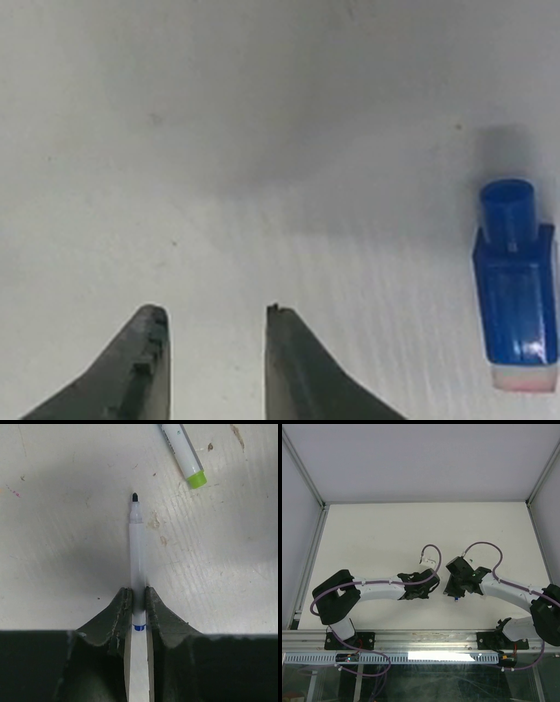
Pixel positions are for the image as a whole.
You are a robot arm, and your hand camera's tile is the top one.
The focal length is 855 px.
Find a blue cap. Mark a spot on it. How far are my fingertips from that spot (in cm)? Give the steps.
Where the fingertips would meet: at (218, 325), depth ≈ 14.9 cm
Blue cap: at (512, 289), depth ≈ 14.4 cm
Forward = object depth - fingertip depth = 14.4 - 14.9 = -0.5 cm
Right of the fingertips ≈ 5.0 cm
Down from the fingertips ≈ -0.7 cm
Total distance = sqrt(forward^2 + right^2 + down^2) = sqrt((-0.5)^2 + 5.0^2 + (-0.7)^2) = 5.1 cm
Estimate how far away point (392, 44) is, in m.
0.140
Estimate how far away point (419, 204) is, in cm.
15.5
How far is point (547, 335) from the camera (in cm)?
14.7
